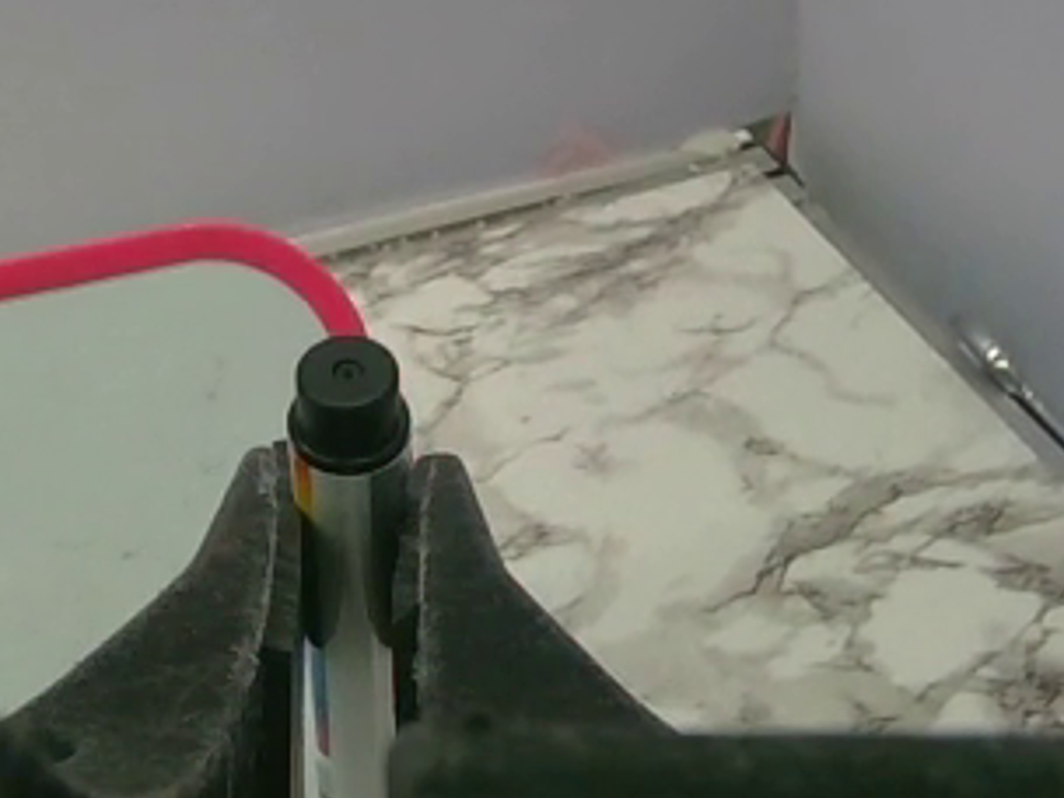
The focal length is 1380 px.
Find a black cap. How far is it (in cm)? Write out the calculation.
Position in the image: (344, 421)
Endpoints: (348, 337), (348, 474)
Size in pixels = 474 - 337 = 137 px
Physical size ≈ 1.2 cm
Distance = focal length * physical size / size in pixels = 1380 * 1.2 / 137 = 12.1 cm
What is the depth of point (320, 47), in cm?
60.7
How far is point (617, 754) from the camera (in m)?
0.036
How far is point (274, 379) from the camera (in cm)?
20.4
